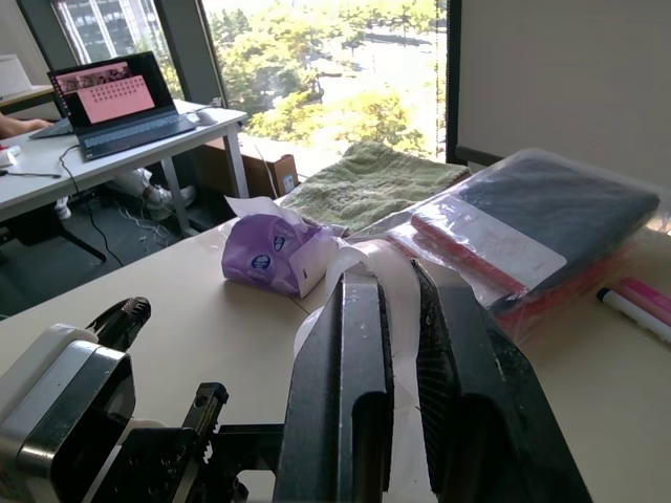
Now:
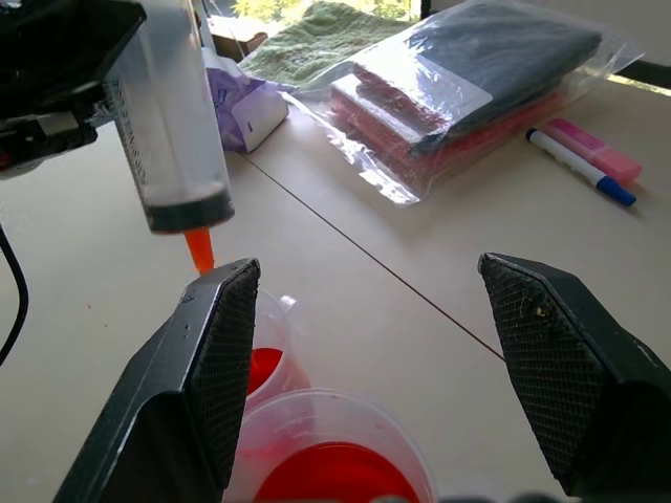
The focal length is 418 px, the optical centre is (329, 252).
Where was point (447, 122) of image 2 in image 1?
[524, 286]
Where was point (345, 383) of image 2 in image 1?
out of view
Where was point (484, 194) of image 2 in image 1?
[569, 364]
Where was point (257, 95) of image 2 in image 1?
[313, 243]
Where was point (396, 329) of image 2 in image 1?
out of view
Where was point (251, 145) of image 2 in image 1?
[304, 291]
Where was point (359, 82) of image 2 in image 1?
[419, 234]
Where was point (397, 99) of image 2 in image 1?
[465, 257]
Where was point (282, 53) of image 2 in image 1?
[327, 192]
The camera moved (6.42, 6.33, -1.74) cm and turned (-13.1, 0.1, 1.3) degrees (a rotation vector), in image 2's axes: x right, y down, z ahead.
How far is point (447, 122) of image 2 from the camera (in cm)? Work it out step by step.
In image 1: (524, 286)
Lens distortion: small
With the camera's turn undone = (524, 286) rotated by (13.1, -0.1, -1.3) degrees = (524, 185)
Shift in x = 524 − 447 = 77 px
Pixels from centre = 524 − 329 = 195 px
Depth = (focal length × move right − pixels from centre × move ahead) ÷ shift = (418 × 6.42 − 195 × (-1.74)) ÷ 77 = (2683.56 − (-339.3)) ÷ 77 = 3022.86 ÷ 77 = 39.3 cm
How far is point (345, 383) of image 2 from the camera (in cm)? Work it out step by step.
In image 1: out of view, so can't triangulate
Depth by eye ≈ 28.8 cm
